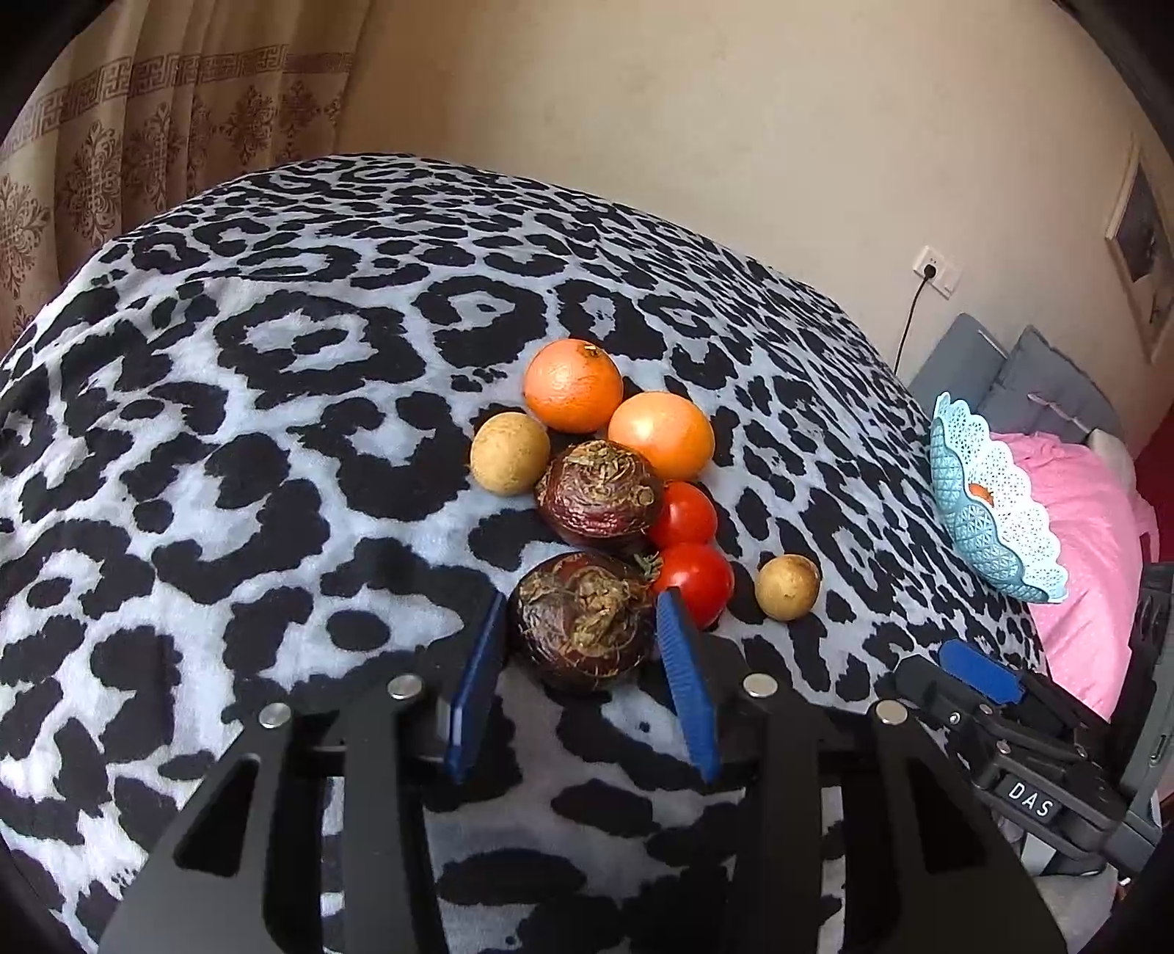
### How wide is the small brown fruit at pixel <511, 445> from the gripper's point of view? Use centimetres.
2.5 cm.

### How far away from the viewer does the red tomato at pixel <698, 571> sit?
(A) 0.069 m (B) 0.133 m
B

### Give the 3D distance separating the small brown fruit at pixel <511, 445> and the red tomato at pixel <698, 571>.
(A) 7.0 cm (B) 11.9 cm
A

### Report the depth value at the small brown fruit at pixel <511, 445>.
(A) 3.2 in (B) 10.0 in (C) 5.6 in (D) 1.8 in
C

